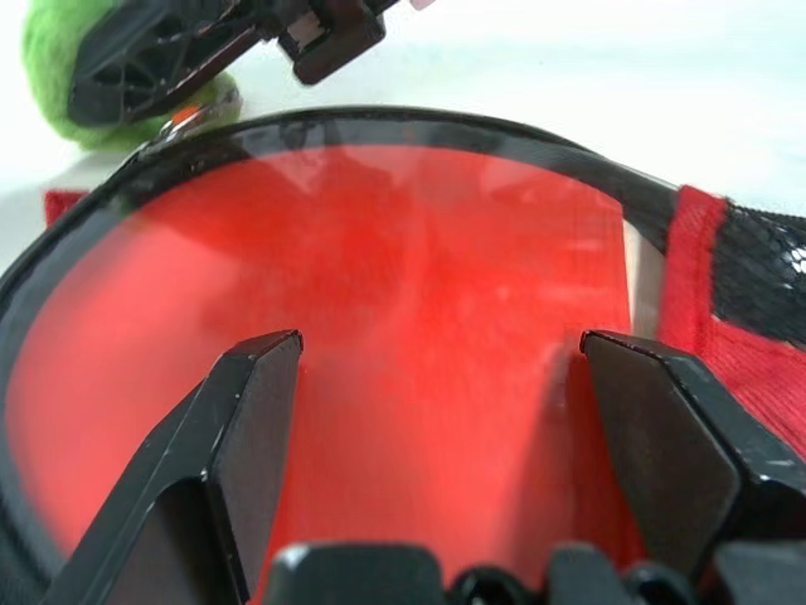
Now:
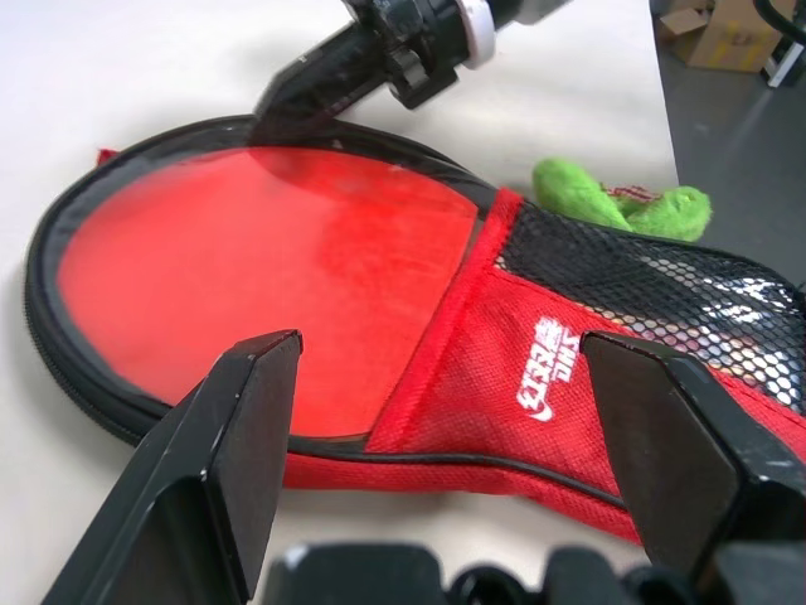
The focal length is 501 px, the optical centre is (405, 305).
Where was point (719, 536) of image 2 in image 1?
on the gripper
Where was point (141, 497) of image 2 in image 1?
on the gripper
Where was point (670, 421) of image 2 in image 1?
on the gripper
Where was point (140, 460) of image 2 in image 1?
on the gripper
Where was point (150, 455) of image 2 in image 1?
on the gripper
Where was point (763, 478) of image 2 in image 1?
on the gripper
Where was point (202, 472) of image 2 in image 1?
on the gripper
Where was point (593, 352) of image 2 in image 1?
on the gripper
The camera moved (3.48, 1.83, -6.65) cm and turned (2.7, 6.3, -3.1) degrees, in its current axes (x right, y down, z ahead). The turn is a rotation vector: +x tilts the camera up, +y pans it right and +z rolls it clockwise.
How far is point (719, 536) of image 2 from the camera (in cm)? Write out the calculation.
Match in image 1: it moves with the camera, so can't triangulate
Depth by eye: about 6.3 cm
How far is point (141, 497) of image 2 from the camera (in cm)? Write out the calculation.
Match in image 1: it moves with the camera, so can't triangulate
Depth by eye: about 5.7 cm
